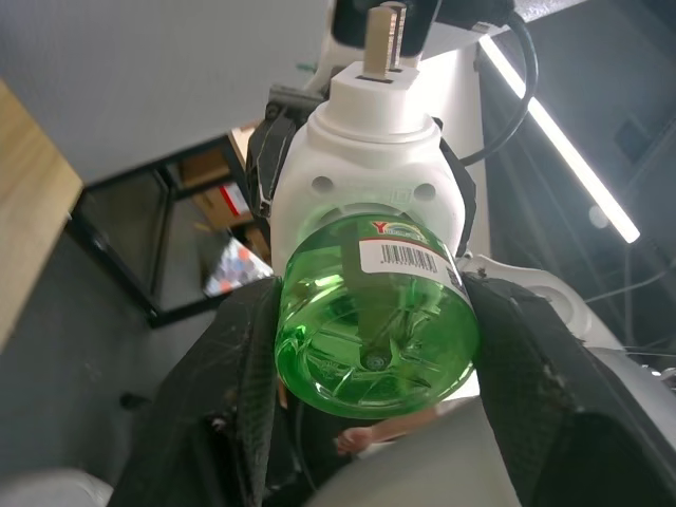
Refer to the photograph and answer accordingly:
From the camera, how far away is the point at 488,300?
3.26 inches

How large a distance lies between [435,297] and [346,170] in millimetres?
42

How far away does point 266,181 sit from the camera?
0.428ft

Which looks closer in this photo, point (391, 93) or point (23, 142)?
point (391, 93)

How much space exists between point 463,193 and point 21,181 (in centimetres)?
43.4

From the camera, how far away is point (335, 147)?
0.104 m

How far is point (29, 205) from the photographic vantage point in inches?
15.71

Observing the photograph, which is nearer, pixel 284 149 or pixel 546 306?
pixel 546 306

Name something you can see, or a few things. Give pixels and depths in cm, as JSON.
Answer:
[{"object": "bottle", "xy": [376, 317], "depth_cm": 8.0}, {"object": "heater", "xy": [369, 180], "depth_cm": 10.5}]

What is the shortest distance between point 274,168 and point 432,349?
77mm

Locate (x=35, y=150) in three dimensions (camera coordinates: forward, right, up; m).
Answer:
(0.434, -0.320, 0.106)

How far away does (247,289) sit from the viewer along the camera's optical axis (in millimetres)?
91

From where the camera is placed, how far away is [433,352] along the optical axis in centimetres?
8.6

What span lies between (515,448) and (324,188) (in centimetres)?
7.2

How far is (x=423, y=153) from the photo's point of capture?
10.4cm

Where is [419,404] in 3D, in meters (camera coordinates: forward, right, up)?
(0.092, 0.018, -0.034)

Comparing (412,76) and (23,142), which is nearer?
(412,76)

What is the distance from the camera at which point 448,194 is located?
4.22 inches
